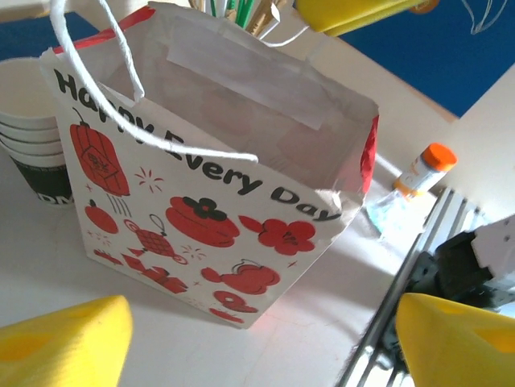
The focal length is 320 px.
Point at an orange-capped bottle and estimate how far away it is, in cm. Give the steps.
Position in the image: (437, 160)
Edges: (403, 193), (449, 148)
Size in the image = √((449 − 403)² + (193 − 148)²) = 64 px
True size ≈ 10.8 cm
Distance = focal length × true size ÷ size in the image = 320 × 10.8 ÷ 64 = 54.0 cm
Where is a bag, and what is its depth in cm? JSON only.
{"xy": [220, 233], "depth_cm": 23.2}
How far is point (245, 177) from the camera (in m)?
0.180
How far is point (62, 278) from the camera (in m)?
0.348
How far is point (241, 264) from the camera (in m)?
0.257
